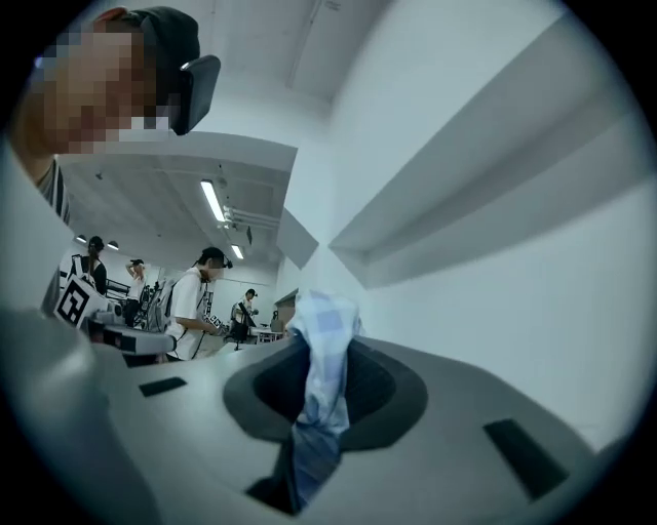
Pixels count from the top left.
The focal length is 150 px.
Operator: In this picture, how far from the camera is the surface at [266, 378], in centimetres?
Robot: 5.8 centimetres.
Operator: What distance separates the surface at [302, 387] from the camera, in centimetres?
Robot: 7.9 centimetres.
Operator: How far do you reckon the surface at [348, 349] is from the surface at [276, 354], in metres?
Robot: 0.043 metres.
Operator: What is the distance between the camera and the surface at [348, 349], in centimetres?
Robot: 8.9 centimetres.
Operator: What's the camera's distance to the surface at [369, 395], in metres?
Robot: 0.066 metres.
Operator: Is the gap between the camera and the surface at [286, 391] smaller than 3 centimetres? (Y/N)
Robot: N.
